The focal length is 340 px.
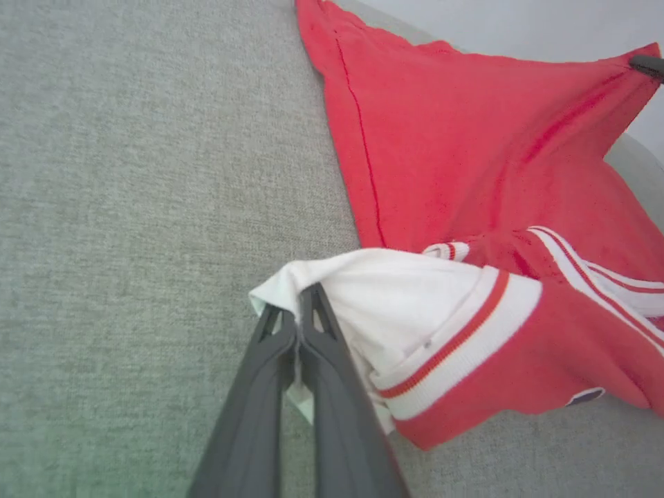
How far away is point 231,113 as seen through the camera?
150mm

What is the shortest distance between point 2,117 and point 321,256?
0.413ft

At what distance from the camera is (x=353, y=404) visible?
6.4cm

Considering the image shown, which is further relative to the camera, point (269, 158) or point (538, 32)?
point (538, 32)

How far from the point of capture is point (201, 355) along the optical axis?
109 mm

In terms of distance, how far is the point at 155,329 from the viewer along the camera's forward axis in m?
0.106

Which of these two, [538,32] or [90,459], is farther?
[538,32]

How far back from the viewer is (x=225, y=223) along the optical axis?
0.127 metres

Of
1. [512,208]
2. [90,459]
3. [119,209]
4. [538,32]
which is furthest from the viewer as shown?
[538,32]

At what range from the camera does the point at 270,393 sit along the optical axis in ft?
0.214

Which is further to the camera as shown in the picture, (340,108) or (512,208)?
(512,208)

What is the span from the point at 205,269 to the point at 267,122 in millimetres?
78

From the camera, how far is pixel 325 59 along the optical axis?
19.1cm

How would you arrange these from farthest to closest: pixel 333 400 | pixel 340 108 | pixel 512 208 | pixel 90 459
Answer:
pixel 512 208 > pixel 340 108 > pixel 90 459 > pixel 333 400

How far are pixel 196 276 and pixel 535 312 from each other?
0.111m

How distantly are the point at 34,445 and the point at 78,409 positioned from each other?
0.013 meters

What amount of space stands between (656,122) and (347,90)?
2.791 feet

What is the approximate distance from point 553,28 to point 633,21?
0.398 feet

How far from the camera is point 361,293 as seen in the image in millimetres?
104

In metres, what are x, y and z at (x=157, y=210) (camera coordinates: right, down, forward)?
(-0.063, -0.014, 0.118)

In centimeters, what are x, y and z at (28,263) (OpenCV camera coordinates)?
(-9.2, 0.5, 9.6)

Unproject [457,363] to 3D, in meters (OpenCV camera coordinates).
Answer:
(0.036, 0.033, 0.104)

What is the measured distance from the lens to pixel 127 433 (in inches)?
3.72
